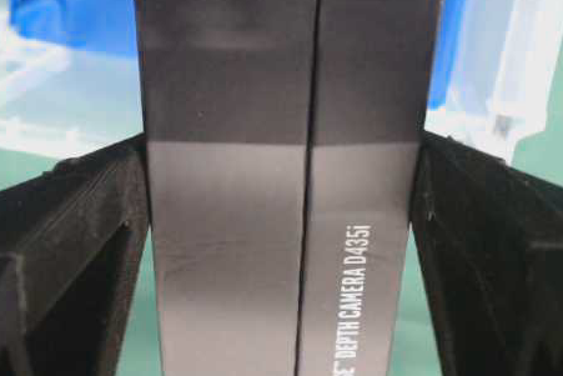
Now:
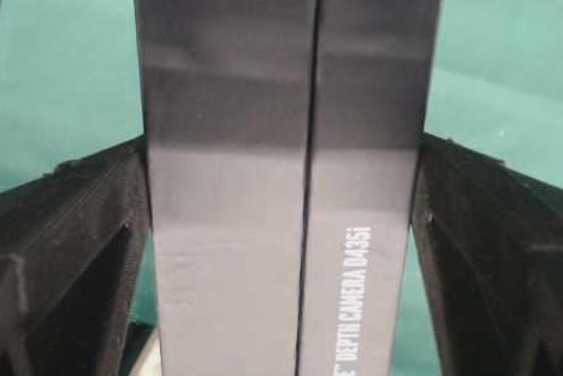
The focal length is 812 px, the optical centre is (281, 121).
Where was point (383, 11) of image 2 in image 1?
moved
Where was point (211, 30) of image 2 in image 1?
moved
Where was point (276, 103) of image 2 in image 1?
moved
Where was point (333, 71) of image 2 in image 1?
moved
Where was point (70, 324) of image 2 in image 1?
on the gripper
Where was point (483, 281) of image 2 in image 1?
on the gripper
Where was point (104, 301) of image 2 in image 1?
on the gripper
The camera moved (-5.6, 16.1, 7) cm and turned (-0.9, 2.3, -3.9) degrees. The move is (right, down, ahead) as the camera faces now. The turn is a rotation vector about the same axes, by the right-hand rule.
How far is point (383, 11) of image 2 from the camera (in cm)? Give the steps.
Same point in image 1: it moved, so can't triangulate
Depth ≈ 12.9 cm
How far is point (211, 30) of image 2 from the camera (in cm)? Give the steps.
Same point in image 1: it moved, so can't triangulate
Depth ≈ 13.0 cm
